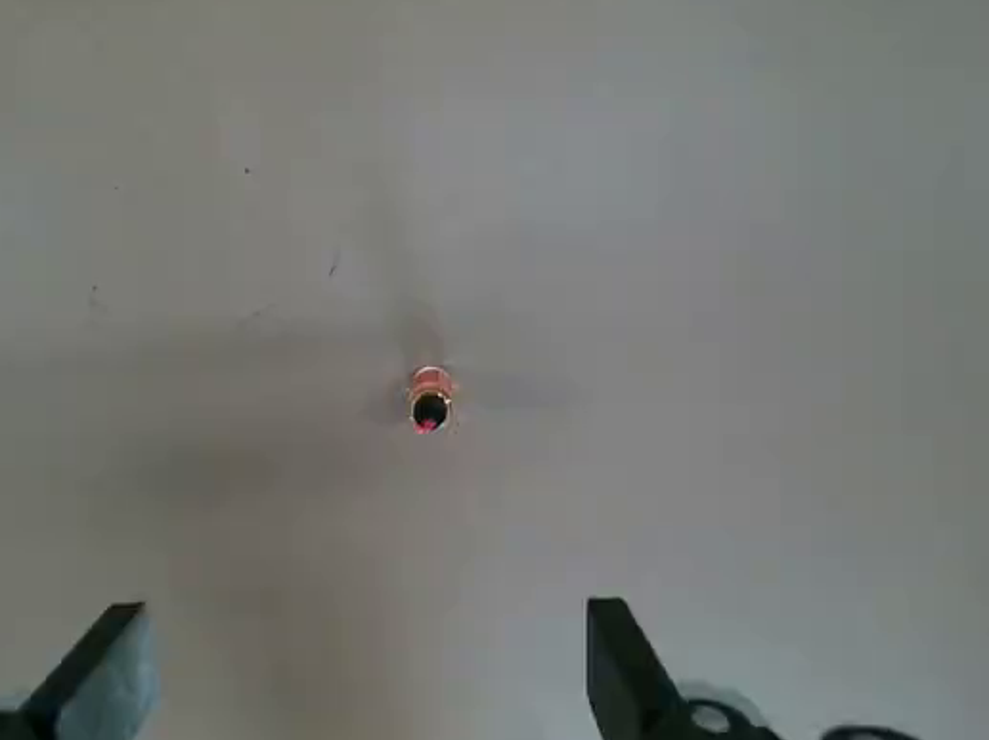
The side-to-side move that centers the gripper on the bottle located at (431, 402) is 0.018 m right.
For the fingertips to be even with the bottle located at (431, 402), the arm must advance 0.382 m.
